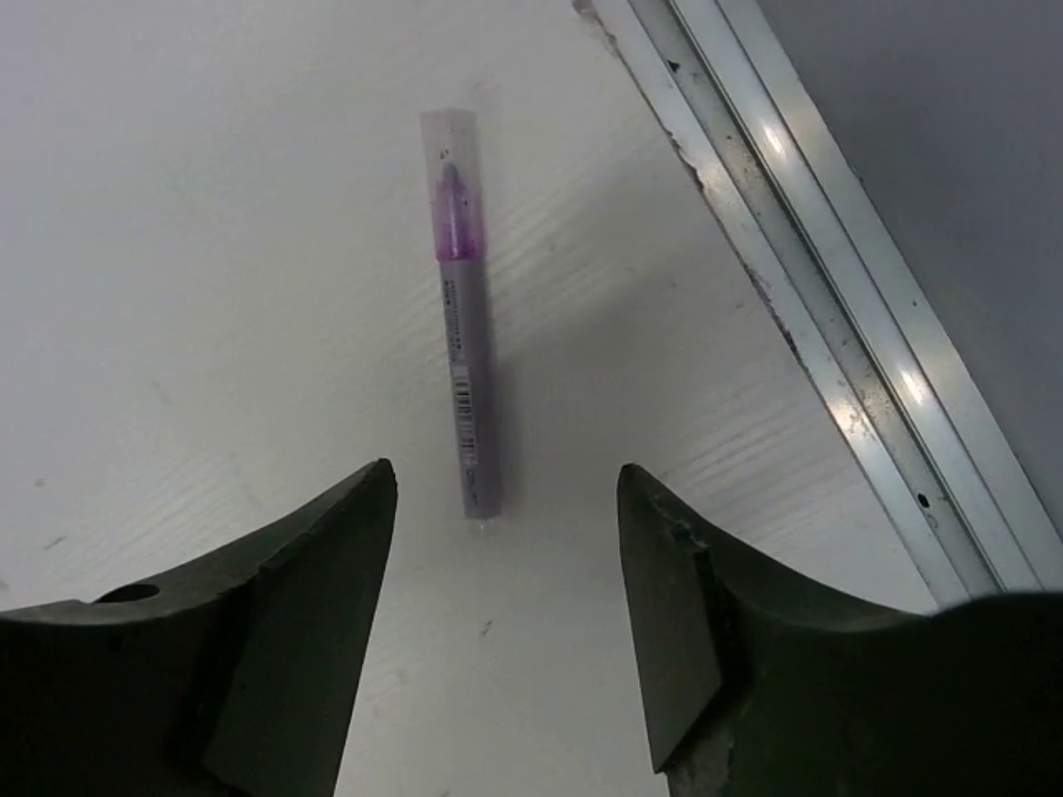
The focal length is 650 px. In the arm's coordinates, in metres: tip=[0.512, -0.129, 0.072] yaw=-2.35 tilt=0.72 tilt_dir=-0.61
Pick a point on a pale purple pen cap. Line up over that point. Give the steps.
Pale purple pen cap: at (449, 128)
Spot straight below the gripper: (534, 437)
Error right in the picture: about -0.023 m
Error up in the picture: about 0.086 m
Picture right, in the arm's axes = (cos(yaw), sin(yaw)) = (cos(-2.35), sin(-2.35)) = (-0.703, -0.711)
Picture up, in the arm's axes = (-sin(yaw), cos(yaw)) = (0.711, -0.703)
Move = error right * picture right + error up * picture up = -0.023 * (-0.703, -0.711) + 0.086 * (0.711, -0.703) = (0.077, -0.044) m
Goal = tip + move = (0.512, -0.129) + (0.077, -0.044) = (0.589, -0.173) m
Length of the move = sqrt(0.077^2 + (-0.044)^2) = 0.089 m
Lined up to begin with (within 0.02 m)? 0.089 >= 0.02, so no
